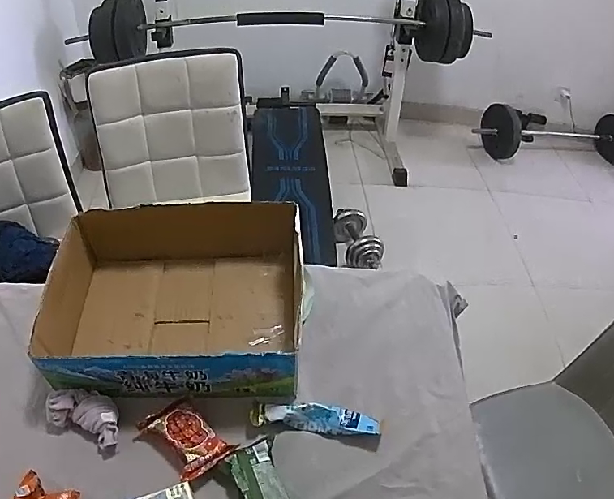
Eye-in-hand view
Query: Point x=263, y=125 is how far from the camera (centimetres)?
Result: 196 cm
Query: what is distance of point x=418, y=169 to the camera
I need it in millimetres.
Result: 2136 mm
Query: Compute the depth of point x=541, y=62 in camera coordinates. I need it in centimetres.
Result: 220 cm
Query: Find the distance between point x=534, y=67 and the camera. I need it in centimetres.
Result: 223 cm
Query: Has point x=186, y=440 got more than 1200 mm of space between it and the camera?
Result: no
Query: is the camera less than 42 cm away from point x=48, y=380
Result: no
